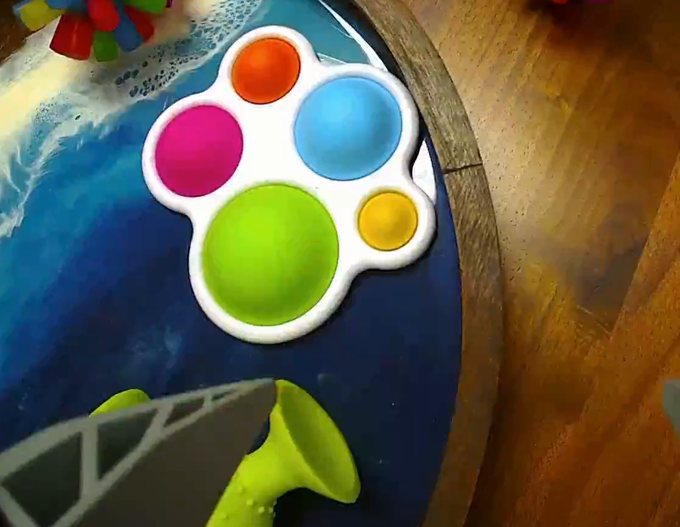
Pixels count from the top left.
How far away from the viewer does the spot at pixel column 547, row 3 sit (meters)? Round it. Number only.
0.26
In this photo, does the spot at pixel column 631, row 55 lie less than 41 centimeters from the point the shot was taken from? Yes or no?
yes
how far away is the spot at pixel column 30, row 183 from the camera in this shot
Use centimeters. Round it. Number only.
31
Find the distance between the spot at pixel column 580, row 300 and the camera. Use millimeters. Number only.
238
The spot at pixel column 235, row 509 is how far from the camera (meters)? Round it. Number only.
0.21
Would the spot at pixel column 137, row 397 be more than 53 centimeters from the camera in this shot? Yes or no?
no
